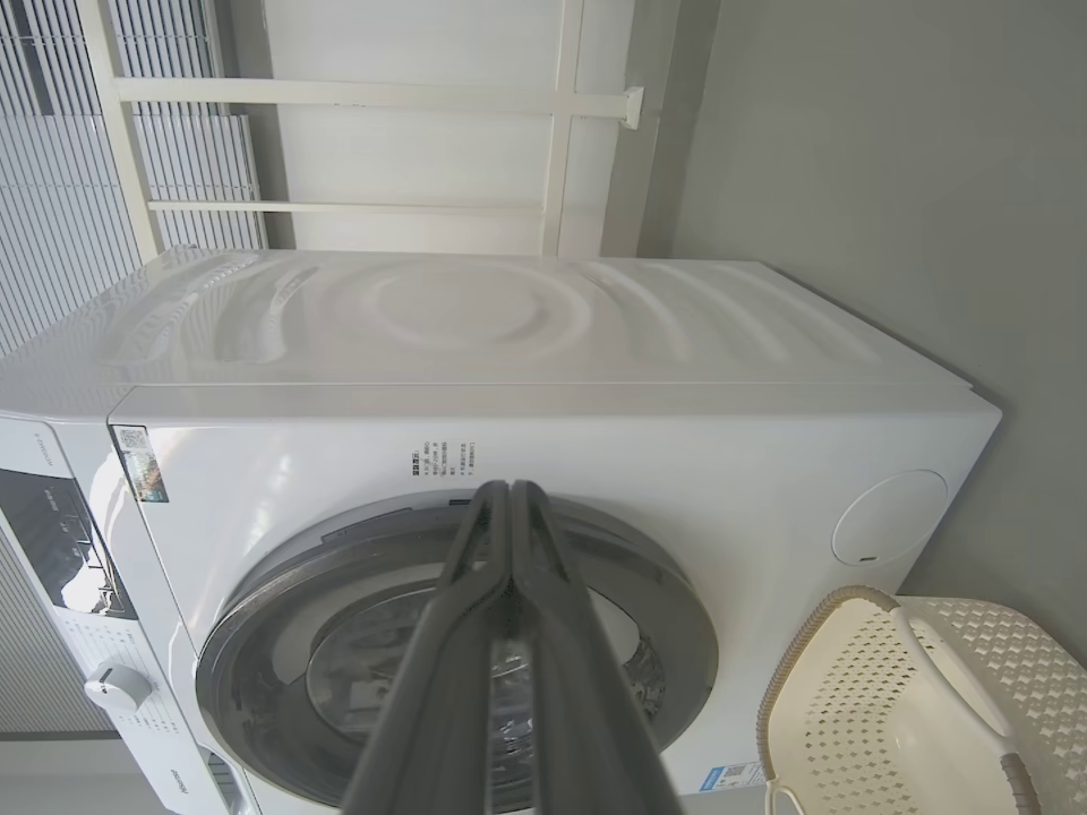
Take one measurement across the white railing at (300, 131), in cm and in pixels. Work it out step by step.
Real size ≈ 89.8 cm
Endpoints: (107, 131), (570, 131)
Size in the image = 570 − 107 = 463 px
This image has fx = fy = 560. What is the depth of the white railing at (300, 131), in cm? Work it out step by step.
Depth = focal length × real size ÷ size in the image = 560 × 89.8 ÷ 463 = 108.6 cm
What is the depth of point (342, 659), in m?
0.526
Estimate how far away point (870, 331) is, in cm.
58.3
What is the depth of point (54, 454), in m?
0.397
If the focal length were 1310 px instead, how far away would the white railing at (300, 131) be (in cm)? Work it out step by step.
Depth = focal length × real size ÷ size in the image = 1310 × 89.8 ÷ 463 = 254.1 cm
